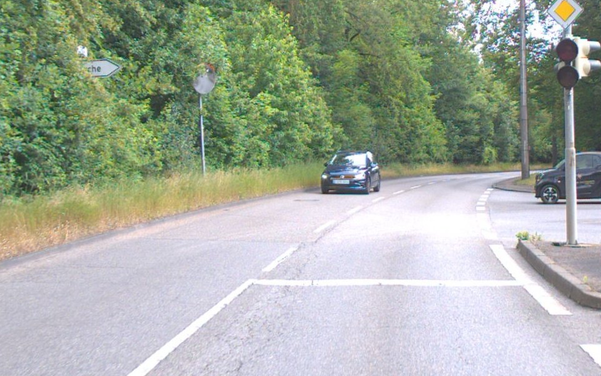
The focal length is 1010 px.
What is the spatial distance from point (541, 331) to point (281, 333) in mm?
2340

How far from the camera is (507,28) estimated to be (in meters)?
53.0

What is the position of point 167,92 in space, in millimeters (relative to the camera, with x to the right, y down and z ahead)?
(-3430, -2370, 26452)

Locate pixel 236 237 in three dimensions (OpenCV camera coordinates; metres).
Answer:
(-1.16, 0.86, 18.79)

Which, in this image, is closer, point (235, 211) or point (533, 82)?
point (235, 211)

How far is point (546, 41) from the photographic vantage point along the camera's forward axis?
52787 millimetres

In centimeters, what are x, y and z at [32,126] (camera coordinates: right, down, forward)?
(-443, -98, 1715)

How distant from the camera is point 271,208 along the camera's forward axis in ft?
93.9

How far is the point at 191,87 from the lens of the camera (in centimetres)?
3020

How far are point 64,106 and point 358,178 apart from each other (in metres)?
20.0

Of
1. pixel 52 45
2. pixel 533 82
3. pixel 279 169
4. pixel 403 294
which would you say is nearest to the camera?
pixel 403 294

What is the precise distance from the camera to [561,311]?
1000 centimetres

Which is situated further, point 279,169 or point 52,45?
point 279,169

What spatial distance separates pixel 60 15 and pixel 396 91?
49458 millimetres

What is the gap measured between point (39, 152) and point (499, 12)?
4149cm

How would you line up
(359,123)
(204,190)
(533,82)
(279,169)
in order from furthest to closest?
(359,123) → (533,82) → (279,169) → (204,190)

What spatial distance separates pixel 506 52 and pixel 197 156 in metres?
30.1

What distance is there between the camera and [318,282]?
41.8 ft

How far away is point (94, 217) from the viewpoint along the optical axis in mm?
17429

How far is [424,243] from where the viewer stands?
17765 millimetres

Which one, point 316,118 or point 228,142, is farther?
point 316,118

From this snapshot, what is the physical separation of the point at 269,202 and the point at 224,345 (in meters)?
23.3

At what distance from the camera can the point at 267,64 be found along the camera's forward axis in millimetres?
37440
